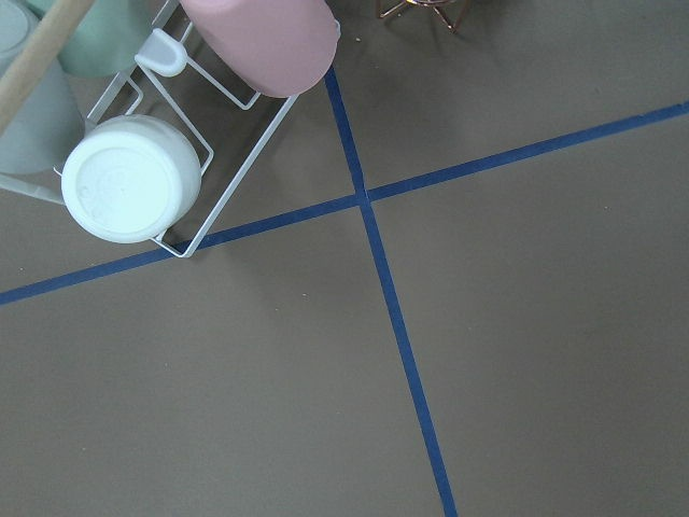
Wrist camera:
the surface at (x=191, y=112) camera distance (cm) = 41
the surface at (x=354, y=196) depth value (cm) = 41
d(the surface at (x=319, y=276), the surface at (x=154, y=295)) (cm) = 14
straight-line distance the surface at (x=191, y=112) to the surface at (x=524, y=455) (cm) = 39
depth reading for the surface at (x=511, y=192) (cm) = 41
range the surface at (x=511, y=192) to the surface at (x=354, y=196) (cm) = 13
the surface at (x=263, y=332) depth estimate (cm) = 41
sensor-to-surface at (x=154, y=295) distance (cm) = 41
